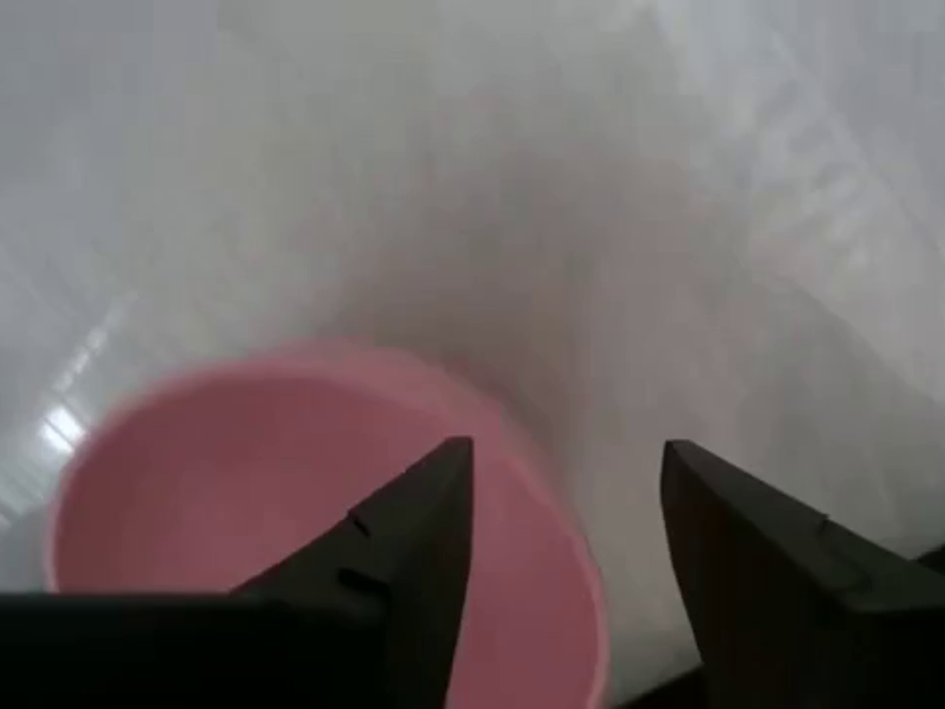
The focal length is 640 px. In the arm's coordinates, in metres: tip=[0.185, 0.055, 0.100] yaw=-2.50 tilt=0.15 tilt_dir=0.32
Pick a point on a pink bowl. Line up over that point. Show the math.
Pink bowl: at (231, 465)
Spot straight below the gripper: (586, 318)
Error right in the image ≈ -0.112 m
Error up in the image ≈ -0.044 m
Image right, in the arm's axes = (cos(yaw), sin(yaw)) = (cos(-2.50), sin(-2.50)) = (-0.801, -0.598)
Image up, in the arm's axes = (-sin(yaw), cos(yaw)) = (0.598, -0.801)
Move = error right × image right + error up × image up = -0.112 × (-0.801, -0.598) + (-0.044) × (0.598, -0.801) = (0.063, 0.102) m
New position = tip + move = (0.185, 0.055) + (0.063, 0.102) = (0.248, 0.157) m
Length of the move = √(0.063² + 0.102²) = 0.120 m
Already lined up (within 0.02 m)? 0.120 ≥ 0.02, so no
